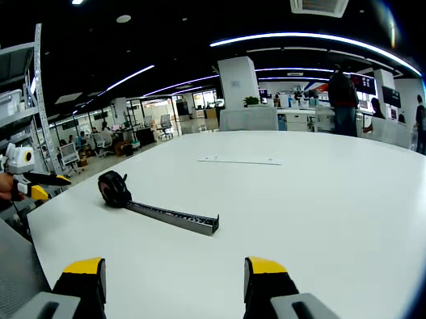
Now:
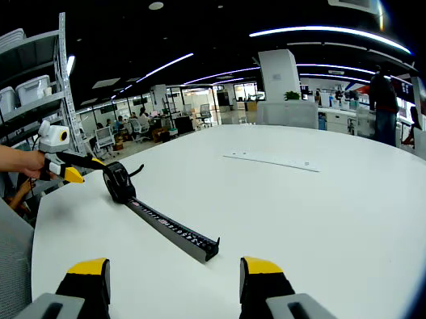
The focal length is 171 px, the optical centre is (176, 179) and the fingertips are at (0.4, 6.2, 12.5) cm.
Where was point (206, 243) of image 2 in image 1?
[209, 221]
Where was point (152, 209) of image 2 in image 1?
[153, 207]
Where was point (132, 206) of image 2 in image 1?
[133, 207]
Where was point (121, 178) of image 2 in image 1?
[120, 184]
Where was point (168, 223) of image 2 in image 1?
[172, 214]
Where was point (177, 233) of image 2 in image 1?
[183, 219]
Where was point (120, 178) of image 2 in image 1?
[118, 184]
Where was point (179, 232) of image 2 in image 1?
[185, 218]
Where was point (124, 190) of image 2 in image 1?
[122, 196]
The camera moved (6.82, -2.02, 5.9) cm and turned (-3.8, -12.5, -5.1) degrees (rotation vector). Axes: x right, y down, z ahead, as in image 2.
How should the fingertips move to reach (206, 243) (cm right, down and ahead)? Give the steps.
Same point in image 1: (209, 221)
Lens distortion: small
With the camera's turn undone = (209, 221) rotated by (3.8, 12.5, 5.1) degrees = (245, 216)
Disparity in x = 245 − 206 = 39 px
Pixels from centre = 245 − 176 = 69 px
Depth = (focal length × move right − pixels from centre × move ahead) / disparity = (171 × 6.82 − 69 × 5.9) / 39 = (1166.22 − 407.1) / 39 = 759.12 / 39 = 19.5 cm
Right of the camera ≈ 3.7 cm
Down from the camera ≈ 7.9 cm
Offset = (right, down, depth) − fingertips = (3.7, 7.9, 19.5) − (0.4, 6.2, 12.5) = (3.3, 1.7, 7.0) cm
Between the fingers? no
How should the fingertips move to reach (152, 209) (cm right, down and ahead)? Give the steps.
Same point in image 1: (153, 207)
Lens distortion: small
With the camera's turn undone = (153, 207) rotated by (3.8, 12.5, 5.1) degrees = (189, 195)
Disparity in x = 189 − 152 = 37 px
Pixels from centre = 189 − 176 = 13 px
Depth = (focal length × move right − pixels from centre × move ahead) / disparity = (171 × 6.82 − 13 × 5.9) / 37 = (1166.22 − 76.7) / 37 = 1089.52 / 37 = 29.4 cm
Right of the camera = (x − centre x) × depth / focal length = (152 − 176) × 29.4 / 171 = -4.1 cm
Down from the camera = (y − centre y) × depth / focal length = (209 − 179) × 29.4 / 171 = 5.2 cm
Offset = (right, down, depth) − fingertips = (-4.1, 5.2, 29.4) − (0.4, 6.2, 12.5) = (-4.5, -1.0, 16.9) cm
Between the fingers? no
